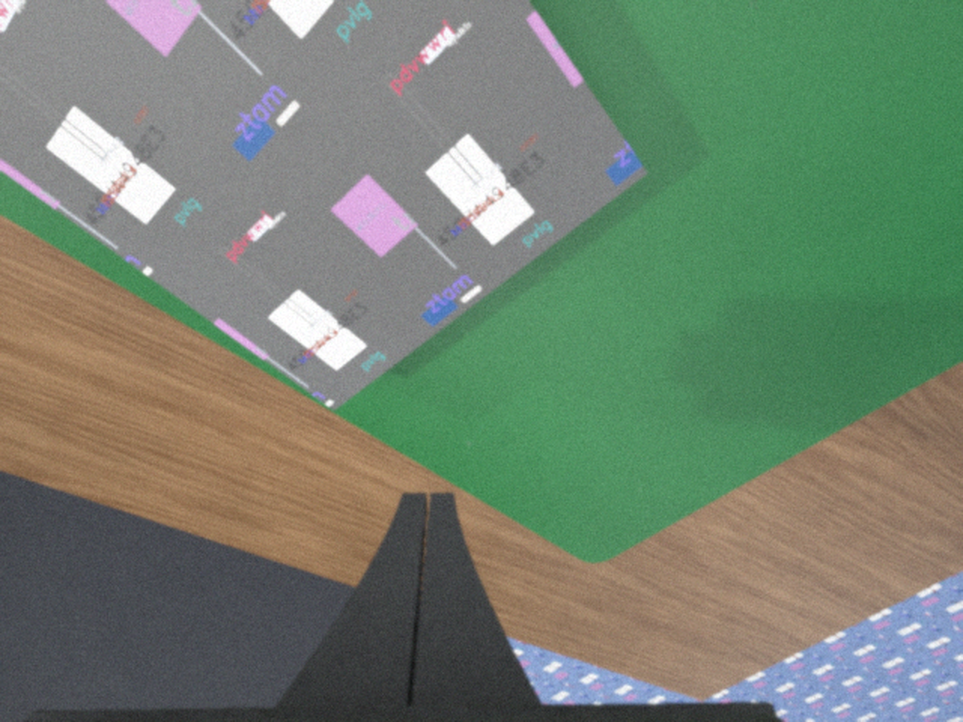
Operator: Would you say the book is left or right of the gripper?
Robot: Left
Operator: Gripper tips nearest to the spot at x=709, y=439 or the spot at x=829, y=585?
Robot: The spot at x=709, y=439
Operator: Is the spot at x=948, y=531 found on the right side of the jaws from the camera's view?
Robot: Yes
